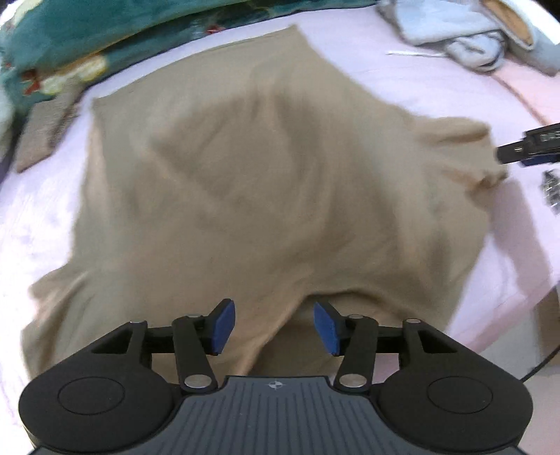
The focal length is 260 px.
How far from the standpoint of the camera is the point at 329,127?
0.303 m

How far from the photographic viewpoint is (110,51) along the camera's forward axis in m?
0.401

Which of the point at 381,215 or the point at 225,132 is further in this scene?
the point at 225,132

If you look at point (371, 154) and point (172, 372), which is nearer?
point (172, 372)

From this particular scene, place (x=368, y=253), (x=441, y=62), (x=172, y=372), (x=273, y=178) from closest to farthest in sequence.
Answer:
(x=172, y=372), (x=368, y=253), (x=273, y=178), (x=441, y=62)

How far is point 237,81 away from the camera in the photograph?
1.205 feet

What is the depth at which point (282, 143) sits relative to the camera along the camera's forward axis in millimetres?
300

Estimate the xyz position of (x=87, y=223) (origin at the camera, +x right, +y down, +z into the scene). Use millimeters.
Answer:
(-246, -27, 276)

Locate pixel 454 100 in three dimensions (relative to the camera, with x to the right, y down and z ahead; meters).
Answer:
(0.311, -0.253, 0.335)

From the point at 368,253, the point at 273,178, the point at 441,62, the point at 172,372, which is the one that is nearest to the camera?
the point at 172,372

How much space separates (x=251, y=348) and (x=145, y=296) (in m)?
0.117

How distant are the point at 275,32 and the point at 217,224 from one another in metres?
0.481

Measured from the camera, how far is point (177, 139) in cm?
32.4

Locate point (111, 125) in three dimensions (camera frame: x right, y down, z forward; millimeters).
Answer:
(-290, -207, 361)

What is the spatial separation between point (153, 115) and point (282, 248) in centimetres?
31.5

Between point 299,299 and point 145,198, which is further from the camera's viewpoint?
point 145,198

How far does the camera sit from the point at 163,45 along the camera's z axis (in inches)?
18.05

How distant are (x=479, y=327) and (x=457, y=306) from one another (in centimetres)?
3.9

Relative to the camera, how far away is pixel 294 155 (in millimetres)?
291

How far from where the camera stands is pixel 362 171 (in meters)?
0.275

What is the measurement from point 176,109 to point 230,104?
0.302 feet

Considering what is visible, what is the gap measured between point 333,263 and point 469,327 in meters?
0.167

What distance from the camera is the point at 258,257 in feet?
0.808
